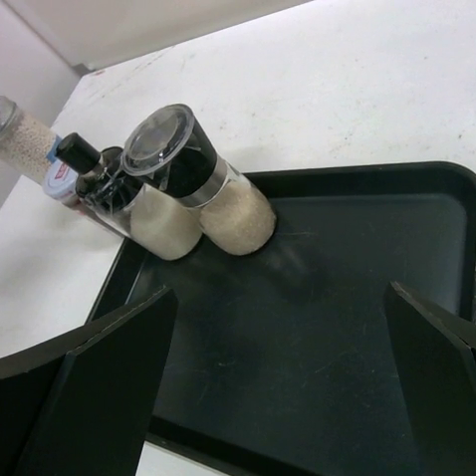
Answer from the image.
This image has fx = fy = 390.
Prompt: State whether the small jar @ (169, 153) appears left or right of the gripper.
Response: Relative to my fingers, the small jar @ (169, 153) is on my left.

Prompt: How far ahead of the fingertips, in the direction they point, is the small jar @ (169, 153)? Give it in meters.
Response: To be level with the small jar @ (169, 153), the gripper must still advance 0.130 m.

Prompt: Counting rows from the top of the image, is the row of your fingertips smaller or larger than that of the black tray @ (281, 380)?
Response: The row number is smaller for the fingertips.

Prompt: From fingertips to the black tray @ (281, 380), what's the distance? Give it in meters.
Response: From the fingertips, the distance to the black tray comes to 0.161 m.

